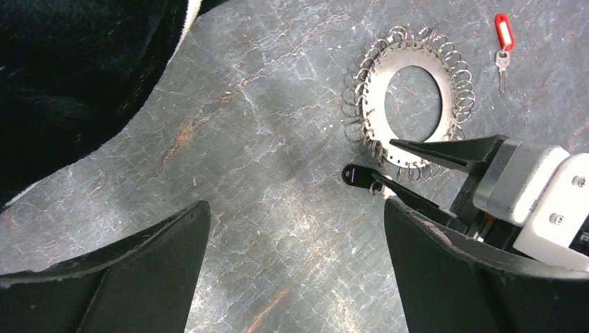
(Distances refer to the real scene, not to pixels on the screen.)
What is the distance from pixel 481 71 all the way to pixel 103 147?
419mm

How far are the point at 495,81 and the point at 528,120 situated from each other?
3.50 inches

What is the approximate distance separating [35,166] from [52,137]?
1.6cm

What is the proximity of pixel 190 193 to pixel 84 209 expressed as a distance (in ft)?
0.24

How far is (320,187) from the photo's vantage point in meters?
0.29

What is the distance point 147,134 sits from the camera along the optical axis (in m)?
0.23

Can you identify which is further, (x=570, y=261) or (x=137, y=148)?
(x=137, y=148)

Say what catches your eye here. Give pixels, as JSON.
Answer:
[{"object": "flat grey metal hoop", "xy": [375, 87]}]

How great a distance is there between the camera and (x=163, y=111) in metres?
0.23

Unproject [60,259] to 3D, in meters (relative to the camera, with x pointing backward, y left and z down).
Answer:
(-0.209, 0.168, 0.065)

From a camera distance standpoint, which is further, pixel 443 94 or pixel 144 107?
pixel 443 94

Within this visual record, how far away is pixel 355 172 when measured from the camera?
0.30 metres

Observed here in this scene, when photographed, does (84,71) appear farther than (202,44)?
No

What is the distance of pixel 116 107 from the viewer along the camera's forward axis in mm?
148

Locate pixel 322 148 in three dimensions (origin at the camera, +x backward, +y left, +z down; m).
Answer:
(-0.289, -0.022, -0.019)

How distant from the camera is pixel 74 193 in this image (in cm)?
21.0

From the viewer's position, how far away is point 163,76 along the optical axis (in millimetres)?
229

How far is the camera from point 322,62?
0.28 meters
